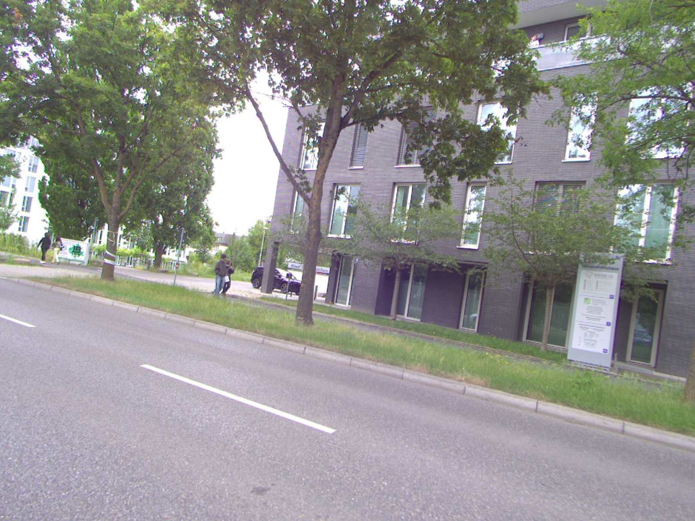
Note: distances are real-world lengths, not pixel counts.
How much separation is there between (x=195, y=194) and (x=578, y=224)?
26569 millimetres

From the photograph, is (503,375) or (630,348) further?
(630,348)

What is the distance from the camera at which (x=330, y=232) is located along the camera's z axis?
1984 cm

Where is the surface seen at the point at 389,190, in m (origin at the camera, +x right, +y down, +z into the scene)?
(1.98, -3.20, 20.63)

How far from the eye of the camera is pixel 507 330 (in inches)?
668

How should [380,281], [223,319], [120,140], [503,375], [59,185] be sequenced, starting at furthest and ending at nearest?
1. [59,185]
2. [380,281]
3. [120,140]
4. [223,319]
5. [503,375]

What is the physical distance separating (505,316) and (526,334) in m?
1.86

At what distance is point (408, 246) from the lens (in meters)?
16.3

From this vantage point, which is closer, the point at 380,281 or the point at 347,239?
the point at 347,239

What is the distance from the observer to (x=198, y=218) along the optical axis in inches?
1290

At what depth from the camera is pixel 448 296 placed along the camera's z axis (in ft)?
65.2

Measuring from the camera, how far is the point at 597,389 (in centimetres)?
683

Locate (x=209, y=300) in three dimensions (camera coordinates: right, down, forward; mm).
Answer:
(-4817, 1352, 14688)

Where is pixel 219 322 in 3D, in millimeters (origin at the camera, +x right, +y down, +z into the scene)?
(-2885, 1346, 9438)

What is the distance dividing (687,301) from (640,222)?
10.4 ft

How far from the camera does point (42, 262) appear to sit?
23394 mm

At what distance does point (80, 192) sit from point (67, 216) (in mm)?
2138

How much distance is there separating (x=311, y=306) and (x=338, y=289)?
12.7 meters

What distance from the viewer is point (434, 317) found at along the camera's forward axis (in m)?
20.1

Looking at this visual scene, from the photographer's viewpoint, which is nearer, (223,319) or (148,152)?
(223,319)

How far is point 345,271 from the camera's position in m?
23.8

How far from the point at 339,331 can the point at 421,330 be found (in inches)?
206

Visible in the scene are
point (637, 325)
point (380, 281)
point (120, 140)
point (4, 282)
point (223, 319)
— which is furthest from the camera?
point (380, 281)
